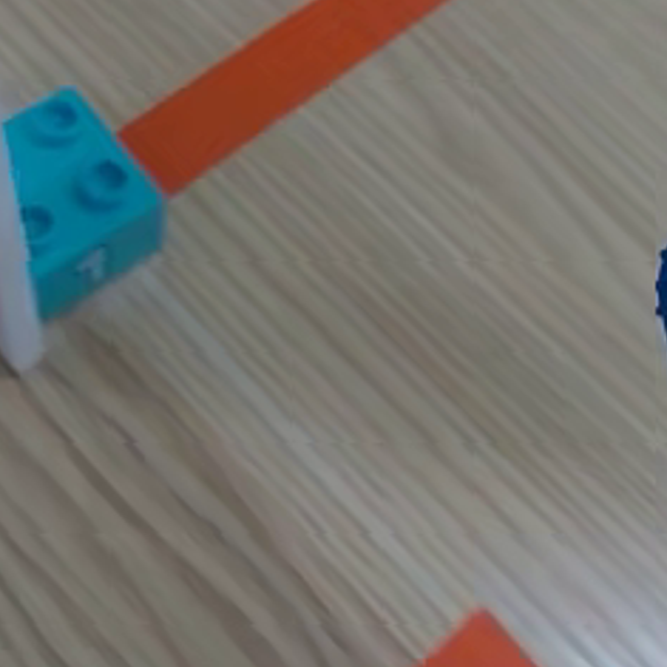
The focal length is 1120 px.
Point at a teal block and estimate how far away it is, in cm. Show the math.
Pixel: (95, 208)
Edges: (11, 117), (115, 276)
Span in the image = sqrt((115 - 11)**2 + (276 - 117)**2) = 190 px
Physical span ~ 3.5 cm
Distance = focal length * physical span / span in the image = 1120 * 3.5 / 190 = 20.6 cm
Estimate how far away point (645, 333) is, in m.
0.219
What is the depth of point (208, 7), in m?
0.246
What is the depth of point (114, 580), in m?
0.189
